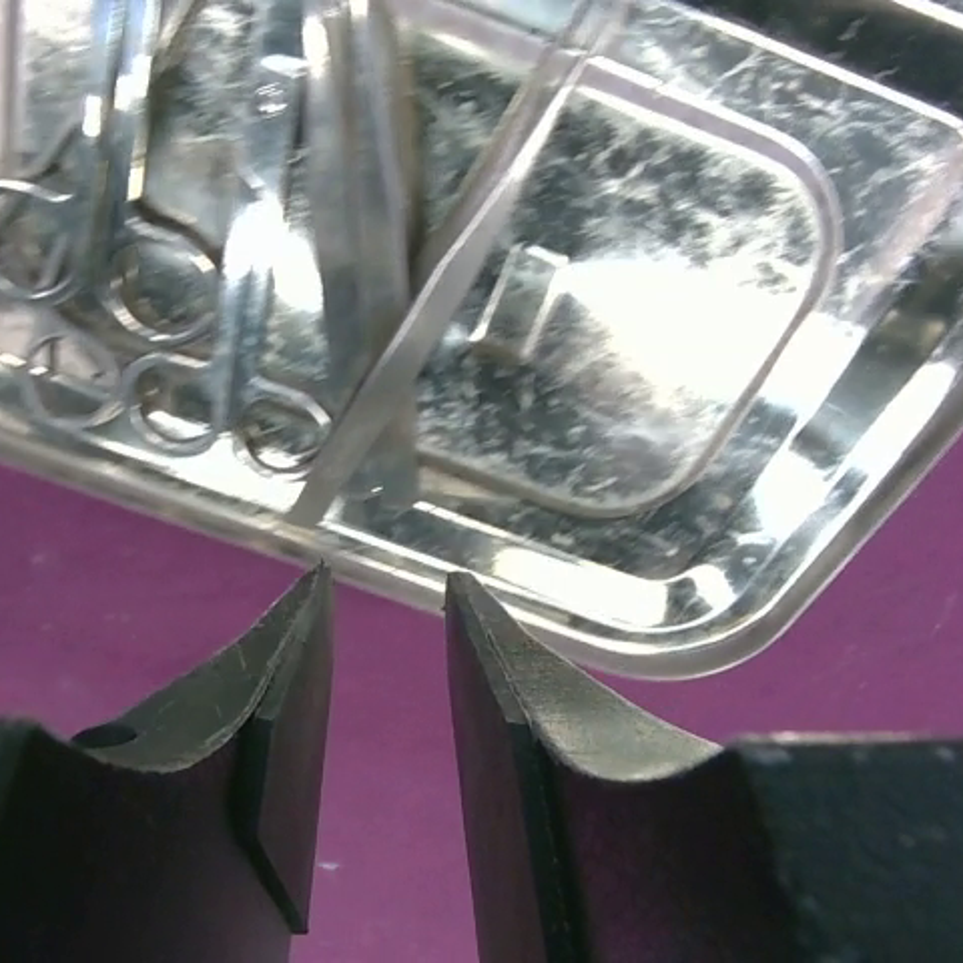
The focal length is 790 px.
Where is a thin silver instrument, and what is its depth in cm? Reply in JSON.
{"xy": [462, 245], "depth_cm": 16.3}
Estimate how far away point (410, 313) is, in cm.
17.3
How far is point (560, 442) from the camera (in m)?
0.187
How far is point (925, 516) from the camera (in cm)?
18.5
